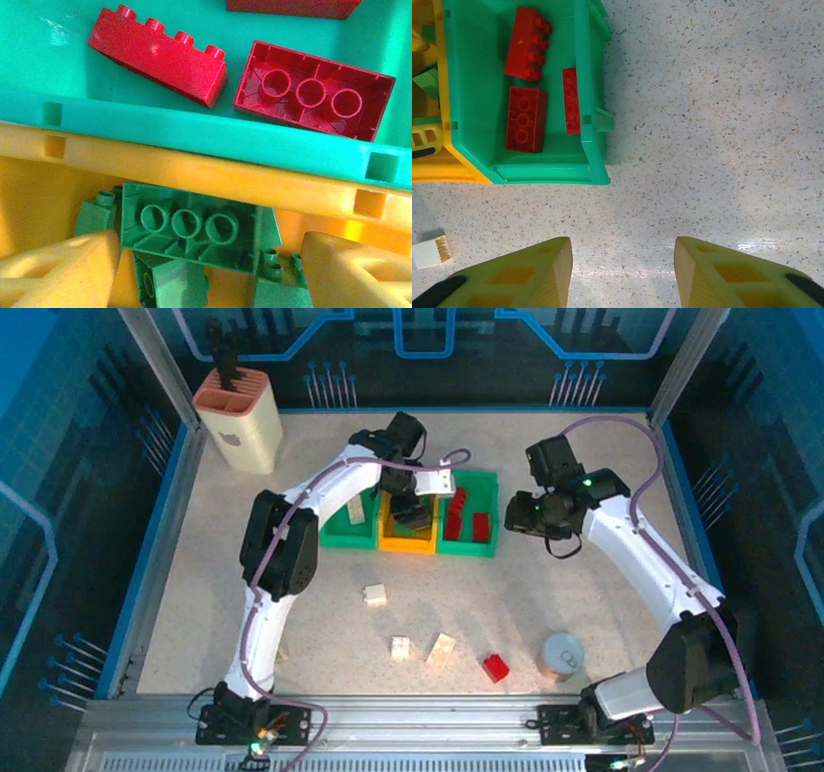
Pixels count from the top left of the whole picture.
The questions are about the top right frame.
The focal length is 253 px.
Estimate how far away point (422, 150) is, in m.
0.192
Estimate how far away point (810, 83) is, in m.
0.218
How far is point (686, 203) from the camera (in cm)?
24.7
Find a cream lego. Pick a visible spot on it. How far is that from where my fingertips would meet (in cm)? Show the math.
Where the fingertips would meet: at (622, 249), depth: about 9.3 cm
Cream lego: at (428, 251), depth: about 30.0 cm
Ahead = object depth - fingertip depth = 30.0 - 9.3 = 20.7 cm
Right of the fingertips: about -23.1 cm
Down from the fingertips: about 8.0 cm
Total distance = sqrt(ahead^2 + right^2 + down^2) = sqrt(20.7^2 + (-23.1)^2 + 8.0^2) = 32.0 cm
